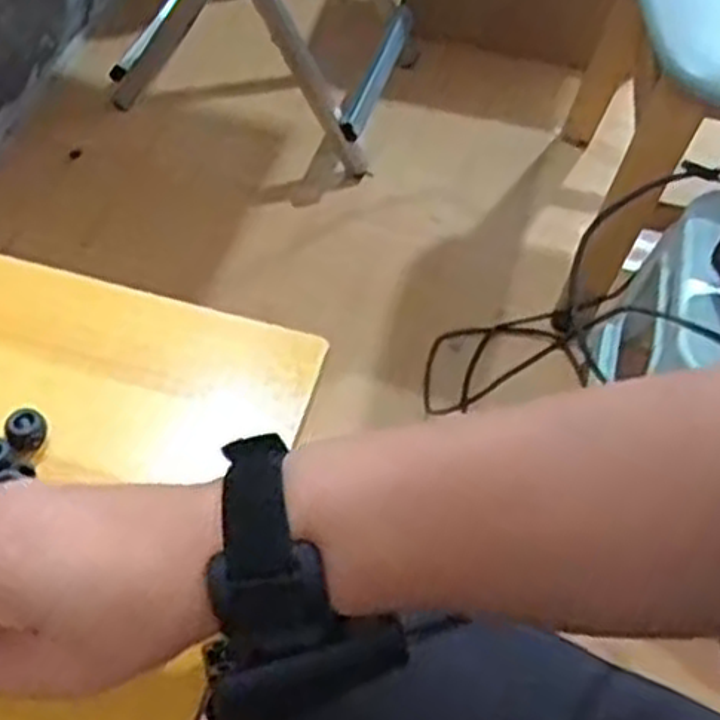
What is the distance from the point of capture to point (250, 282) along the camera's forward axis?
1.338m

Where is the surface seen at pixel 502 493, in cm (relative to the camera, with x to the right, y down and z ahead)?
(4.3, 4.0, 31.5)

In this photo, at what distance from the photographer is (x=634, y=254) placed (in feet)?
4.120

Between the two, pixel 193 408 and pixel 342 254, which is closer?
pixel 193 408

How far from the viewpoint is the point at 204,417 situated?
0.448 meters

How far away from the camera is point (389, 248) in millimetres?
1273

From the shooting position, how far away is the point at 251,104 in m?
1.301

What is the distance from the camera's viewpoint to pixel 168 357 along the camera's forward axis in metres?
0.469

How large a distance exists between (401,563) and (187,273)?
3.490 ft

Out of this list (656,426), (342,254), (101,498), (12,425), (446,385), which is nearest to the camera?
(656,426)

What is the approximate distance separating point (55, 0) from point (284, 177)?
465 millimetres

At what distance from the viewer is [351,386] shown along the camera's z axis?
1.043 meters

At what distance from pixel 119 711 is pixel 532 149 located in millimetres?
1184

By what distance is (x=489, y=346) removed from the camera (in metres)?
1.116

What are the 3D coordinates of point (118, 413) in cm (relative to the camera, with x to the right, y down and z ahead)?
(-11.0, 2.4, 44.8)

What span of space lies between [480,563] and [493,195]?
47.79 inches

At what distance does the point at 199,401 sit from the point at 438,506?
0.170m

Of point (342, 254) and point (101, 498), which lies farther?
point (342, 254)

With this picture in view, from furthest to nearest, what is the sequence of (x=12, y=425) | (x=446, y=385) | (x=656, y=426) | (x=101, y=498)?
(x=446, y=385)
(x=12, y=425)
(x=101, y=498)
(x=656, y=426)

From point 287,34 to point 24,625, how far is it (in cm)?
100.2

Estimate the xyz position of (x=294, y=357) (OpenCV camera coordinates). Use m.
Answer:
(-0.031, -0.002, 0.472)

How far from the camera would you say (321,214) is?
126.8 centimetres

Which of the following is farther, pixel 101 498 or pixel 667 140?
pixel 667 140
